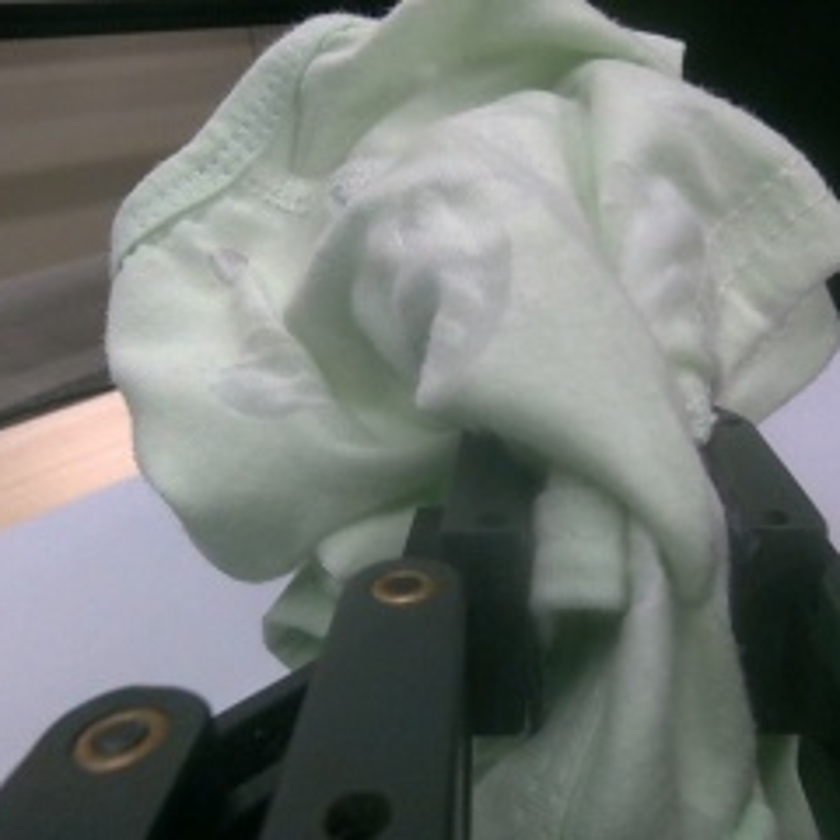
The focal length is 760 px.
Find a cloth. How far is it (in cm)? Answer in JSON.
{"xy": [470, 236], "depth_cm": 8.7}
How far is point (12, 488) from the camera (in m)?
0.38
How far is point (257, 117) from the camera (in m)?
0.12
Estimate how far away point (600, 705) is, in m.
0.08
